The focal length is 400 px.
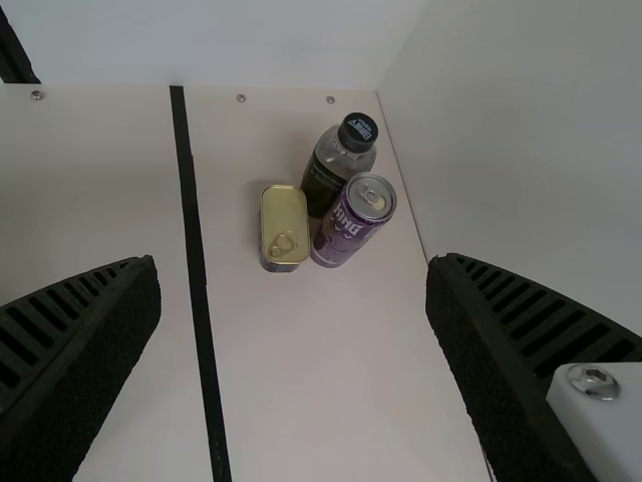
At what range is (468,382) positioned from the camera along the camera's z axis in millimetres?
86

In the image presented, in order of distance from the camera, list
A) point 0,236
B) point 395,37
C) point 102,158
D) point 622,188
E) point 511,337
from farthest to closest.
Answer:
1. point 395,37
2. point 102,158
3. point 0,236
4. point 622,188
5. point 511,337

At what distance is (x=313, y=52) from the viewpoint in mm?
553

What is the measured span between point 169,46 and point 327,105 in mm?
238

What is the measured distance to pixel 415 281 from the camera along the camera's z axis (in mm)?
544

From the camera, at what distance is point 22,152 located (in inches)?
18.25

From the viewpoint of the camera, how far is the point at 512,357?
7.2 cm

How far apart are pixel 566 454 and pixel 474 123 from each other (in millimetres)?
455

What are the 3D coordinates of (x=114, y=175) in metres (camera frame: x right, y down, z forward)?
(-0.256, -0.081, 0.484)

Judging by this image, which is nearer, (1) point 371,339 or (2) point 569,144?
(2) point 569,144

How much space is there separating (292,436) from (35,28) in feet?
1.754

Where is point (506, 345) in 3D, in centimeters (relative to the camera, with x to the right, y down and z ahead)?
(3.5, 2.0, 7.5)

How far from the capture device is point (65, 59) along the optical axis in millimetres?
478

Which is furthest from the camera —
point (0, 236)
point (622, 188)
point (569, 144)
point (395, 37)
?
point (395, 37)

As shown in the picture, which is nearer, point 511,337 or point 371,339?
point 511,337

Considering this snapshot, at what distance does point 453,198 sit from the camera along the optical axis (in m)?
0.502

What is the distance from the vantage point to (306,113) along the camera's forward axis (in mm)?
599

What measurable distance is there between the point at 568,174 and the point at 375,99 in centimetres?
36.8

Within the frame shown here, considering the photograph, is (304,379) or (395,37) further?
(395,37)

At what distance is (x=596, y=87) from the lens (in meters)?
0.321

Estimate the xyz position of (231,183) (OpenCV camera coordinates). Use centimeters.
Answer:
(-12.0, -7.6, 52.4)

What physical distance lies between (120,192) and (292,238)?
0.218 meters

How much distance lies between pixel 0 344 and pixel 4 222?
46.2 cm
